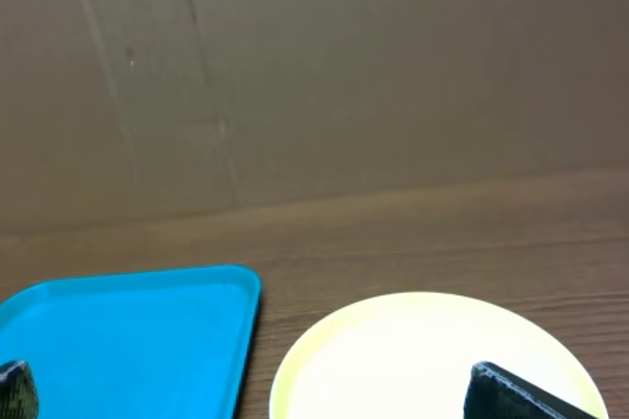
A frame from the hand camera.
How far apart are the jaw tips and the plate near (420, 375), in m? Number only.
0.250

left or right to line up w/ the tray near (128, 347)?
left

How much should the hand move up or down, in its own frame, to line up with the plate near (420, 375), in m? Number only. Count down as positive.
0.151

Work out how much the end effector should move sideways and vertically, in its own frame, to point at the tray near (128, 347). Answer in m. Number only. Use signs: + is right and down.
(-0.111, 0.203)

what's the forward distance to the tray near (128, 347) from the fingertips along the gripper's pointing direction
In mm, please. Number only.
250

